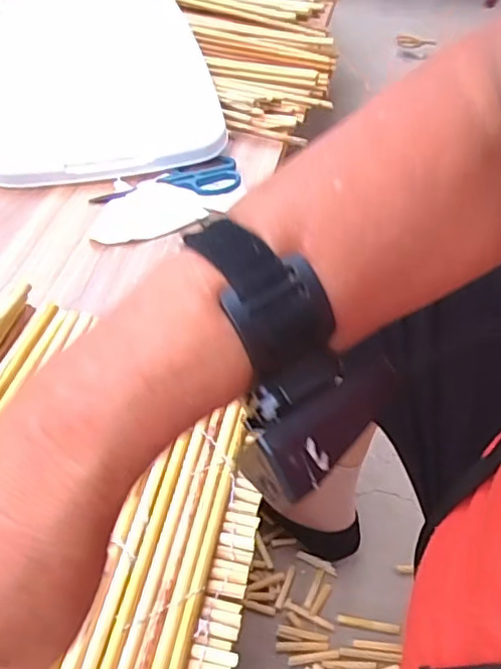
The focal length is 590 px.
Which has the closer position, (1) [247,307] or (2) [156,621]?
(1) [247,307]

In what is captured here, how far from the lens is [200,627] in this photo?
36.9 cm

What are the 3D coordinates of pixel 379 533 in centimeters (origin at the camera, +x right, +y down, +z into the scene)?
(15.7, 24.1, 71.5)

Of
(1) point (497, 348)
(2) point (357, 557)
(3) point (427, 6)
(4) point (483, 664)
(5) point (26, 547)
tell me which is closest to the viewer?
(5) point (26, 547)

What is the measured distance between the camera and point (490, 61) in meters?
0.216

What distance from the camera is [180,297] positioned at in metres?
0.204

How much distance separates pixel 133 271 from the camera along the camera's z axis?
0.610m

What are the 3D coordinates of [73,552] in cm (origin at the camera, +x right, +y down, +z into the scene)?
(-5.7, 7.0, 19.0)

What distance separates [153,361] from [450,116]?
0.140 metres

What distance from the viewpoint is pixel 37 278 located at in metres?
0.582

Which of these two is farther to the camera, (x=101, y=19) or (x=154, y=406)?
(x=101, y=19)

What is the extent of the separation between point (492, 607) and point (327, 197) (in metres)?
0.184

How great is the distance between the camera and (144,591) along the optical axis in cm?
36.8

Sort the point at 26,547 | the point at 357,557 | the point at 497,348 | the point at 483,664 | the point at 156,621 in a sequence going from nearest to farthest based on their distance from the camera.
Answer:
1. the point at 26,547
2. the point at 483,664
3. the point at 156,621
4. the point at 497,348
5. the point at 357,557

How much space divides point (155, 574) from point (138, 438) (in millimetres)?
221

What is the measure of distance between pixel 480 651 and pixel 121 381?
0.187 meters

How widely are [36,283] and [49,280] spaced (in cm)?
1.3

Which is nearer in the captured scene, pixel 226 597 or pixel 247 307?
pixel 247 307

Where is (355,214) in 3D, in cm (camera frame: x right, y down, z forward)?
(3.8, -4.3, 21.4)

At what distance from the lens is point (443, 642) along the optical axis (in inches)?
10.73

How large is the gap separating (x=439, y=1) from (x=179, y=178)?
204.4 cm

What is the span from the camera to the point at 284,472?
0.214 metres

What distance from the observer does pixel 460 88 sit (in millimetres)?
221
